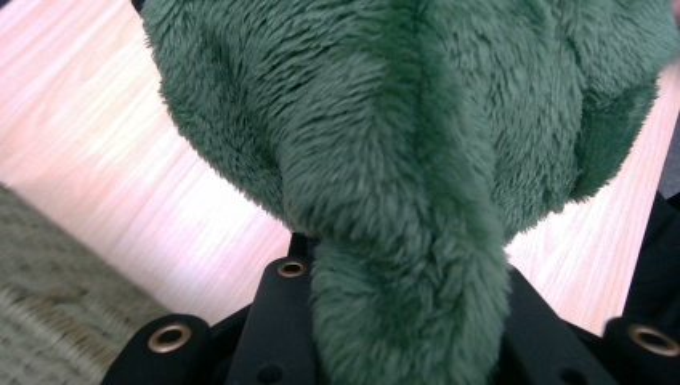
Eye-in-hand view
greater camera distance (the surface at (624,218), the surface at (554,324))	the surface at (624,218)
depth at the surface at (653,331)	64 mm
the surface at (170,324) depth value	66 mm
